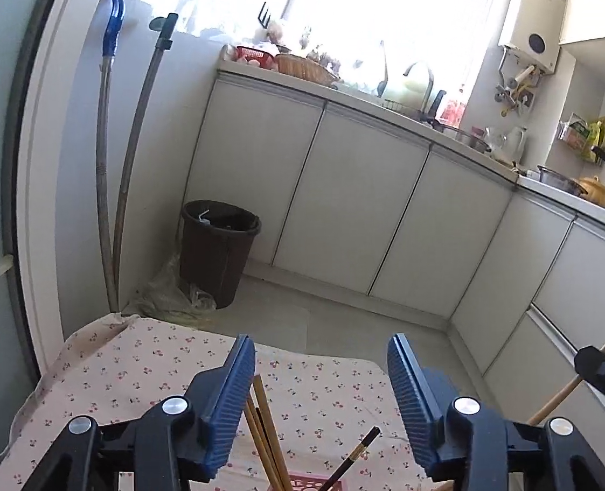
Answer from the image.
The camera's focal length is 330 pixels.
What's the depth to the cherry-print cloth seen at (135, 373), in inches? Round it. It's 17 inches away.
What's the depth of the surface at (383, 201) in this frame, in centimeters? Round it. Maybe 116 centimeters.
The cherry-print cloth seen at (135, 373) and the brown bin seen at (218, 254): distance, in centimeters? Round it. About 56 centimeters apart.
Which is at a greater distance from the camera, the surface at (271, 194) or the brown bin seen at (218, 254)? The more distant is the surface at (271, 194).
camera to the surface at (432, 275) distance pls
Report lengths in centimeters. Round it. It's roughly 126 centimeters from the lens.
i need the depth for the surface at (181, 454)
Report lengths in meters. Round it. The surface at (181, 454) sits about 0.06 meters away.
